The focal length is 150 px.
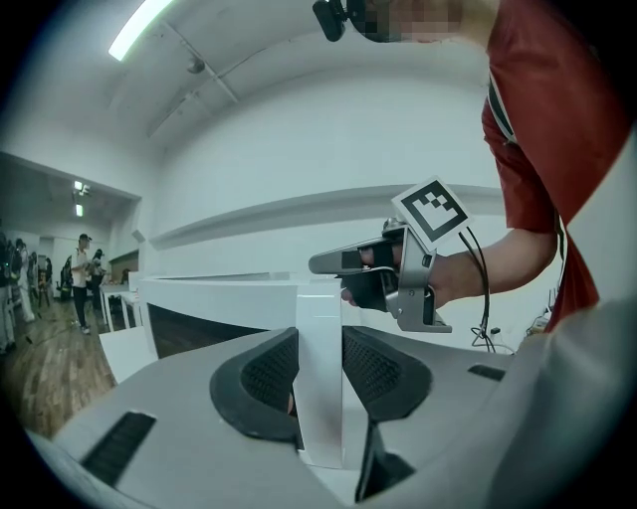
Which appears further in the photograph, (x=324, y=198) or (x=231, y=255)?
(x=231, y=255)

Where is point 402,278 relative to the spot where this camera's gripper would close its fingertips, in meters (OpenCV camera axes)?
(0.073, -0.028, 0.027)

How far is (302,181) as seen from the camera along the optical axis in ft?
3.159

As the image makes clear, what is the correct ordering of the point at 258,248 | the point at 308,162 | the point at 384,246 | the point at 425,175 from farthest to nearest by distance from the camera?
the point at 258,248 > the point at 308,162 > the point at 425,175 > the point at 384,246

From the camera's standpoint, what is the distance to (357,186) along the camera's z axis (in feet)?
2.884

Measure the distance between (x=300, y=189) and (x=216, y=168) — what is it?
974 millimetres

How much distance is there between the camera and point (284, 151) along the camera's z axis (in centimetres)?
102.1

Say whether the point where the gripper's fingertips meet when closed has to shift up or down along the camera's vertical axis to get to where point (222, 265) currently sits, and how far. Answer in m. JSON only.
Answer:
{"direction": "down", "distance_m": 0.068}

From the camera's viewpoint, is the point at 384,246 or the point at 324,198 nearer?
the point at 384,246

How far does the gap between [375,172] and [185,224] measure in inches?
69.16

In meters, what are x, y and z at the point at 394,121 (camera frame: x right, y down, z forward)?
(0.563, -1.000, 0.859)

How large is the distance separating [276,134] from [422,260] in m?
1.452

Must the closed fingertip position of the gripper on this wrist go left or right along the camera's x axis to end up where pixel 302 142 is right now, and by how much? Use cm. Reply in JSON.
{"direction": "left", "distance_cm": 14.9}

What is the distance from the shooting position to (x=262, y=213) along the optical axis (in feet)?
3.850

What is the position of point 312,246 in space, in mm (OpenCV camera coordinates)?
(-61, -49, 1077)

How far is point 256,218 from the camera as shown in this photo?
47.04 inches

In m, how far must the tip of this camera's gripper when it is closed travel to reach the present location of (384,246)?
0.105

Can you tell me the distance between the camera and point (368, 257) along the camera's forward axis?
169 millimetres

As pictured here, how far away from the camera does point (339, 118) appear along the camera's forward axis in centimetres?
95.1

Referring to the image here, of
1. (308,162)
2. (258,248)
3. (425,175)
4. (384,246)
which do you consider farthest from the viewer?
(258,248)

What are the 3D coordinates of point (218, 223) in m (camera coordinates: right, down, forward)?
(-0.979, -0.286, 1.273)

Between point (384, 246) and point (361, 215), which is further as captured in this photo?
point (361, 215)

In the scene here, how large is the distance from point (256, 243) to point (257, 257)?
12.4 cm

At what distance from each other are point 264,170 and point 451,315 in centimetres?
170.5

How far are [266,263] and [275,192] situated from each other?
54.7 centimetres

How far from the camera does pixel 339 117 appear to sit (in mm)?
952

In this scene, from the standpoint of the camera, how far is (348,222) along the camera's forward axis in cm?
103.7
